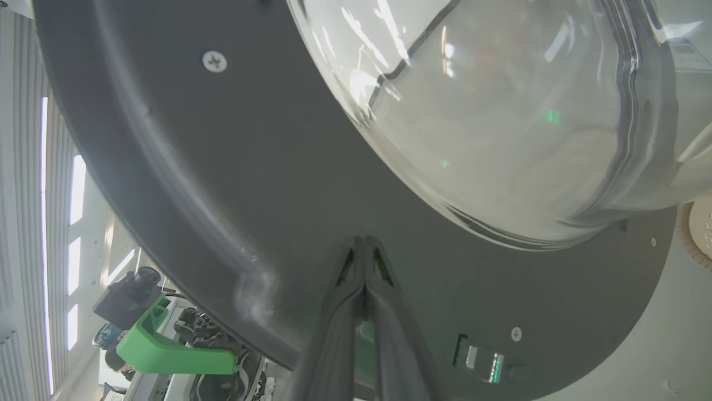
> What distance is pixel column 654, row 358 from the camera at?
0.381 m
